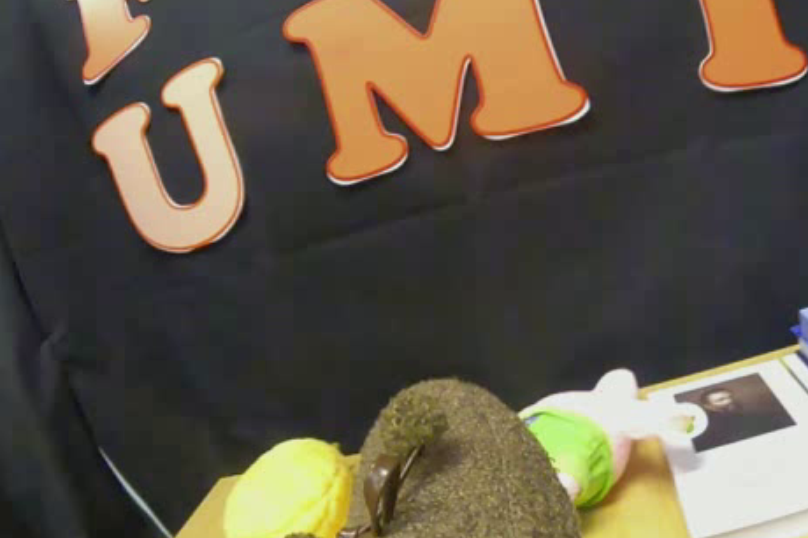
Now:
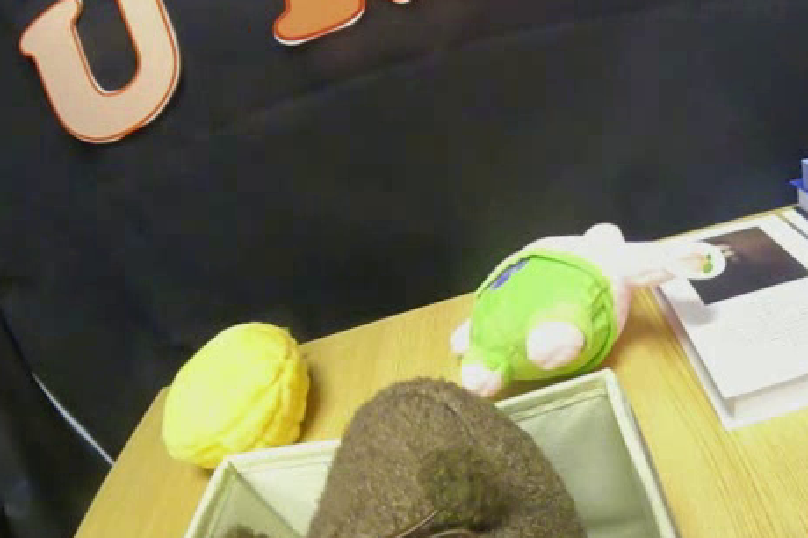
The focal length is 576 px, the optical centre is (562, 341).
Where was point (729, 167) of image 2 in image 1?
[741, 308]
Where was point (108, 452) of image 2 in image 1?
[167, 528]
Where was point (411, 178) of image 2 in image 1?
[452, 312]
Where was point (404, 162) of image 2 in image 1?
[445, 298]
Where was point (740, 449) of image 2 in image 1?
out of view
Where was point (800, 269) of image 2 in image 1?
[786, 418]
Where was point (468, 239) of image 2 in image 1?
[500, 376]
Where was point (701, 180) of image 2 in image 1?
[713, 322]
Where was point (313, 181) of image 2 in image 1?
[364, 310]
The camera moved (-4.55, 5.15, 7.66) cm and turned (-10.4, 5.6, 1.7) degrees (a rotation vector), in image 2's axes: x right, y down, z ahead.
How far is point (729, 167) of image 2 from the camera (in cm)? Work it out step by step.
Same point in image 1: (741, 308)
Lens distortion: too large to triangulate
Depth by eye ≈ 71.2 cm
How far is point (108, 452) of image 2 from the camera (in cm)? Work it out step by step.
Same point in image 1: (167, 528)
Lens distortion: too large to triangulate
Depth by eye ≈ 83.7 cm
